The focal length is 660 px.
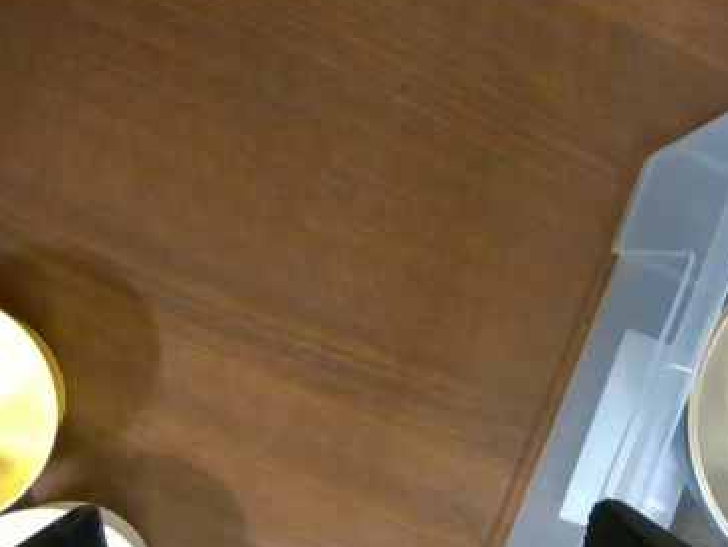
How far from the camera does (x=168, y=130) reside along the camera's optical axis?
0.383 m

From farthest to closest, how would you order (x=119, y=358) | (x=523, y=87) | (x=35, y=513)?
(x=523, y=87) → (x=119, y=358) → (x=35, y=513)

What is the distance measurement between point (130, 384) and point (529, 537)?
0.853ft

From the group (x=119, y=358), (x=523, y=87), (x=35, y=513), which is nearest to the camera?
(x=35, y=513)

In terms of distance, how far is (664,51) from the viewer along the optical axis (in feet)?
1.356

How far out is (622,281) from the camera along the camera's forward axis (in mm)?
399

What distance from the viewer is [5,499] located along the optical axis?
332 millimetres

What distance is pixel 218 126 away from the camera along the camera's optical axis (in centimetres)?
38.6

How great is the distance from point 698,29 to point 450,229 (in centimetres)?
20.1

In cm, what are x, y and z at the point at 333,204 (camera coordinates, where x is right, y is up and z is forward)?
(-1.8, 4.0, 39.1)

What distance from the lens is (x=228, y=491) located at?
15.05 inches

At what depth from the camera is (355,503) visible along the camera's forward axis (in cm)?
39.0

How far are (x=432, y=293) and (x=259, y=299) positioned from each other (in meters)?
0.104

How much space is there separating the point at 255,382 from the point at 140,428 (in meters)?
0.072

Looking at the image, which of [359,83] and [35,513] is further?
[359,83]

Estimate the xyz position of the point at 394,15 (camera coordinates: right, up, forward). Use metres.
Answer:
(0.018, 0.153, 0.397)

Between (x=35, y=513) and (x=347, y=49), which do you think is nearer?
(x=35, y=513)

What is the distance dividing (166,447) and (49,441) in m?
0.065

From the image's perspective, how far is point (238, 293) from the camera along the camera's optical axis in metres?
0.385

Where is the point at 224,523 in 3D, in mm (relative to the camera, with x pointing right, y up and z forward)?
(-83, -149, 382)

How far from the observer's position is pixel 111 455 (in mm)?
376

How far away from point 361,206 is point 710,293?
193mm
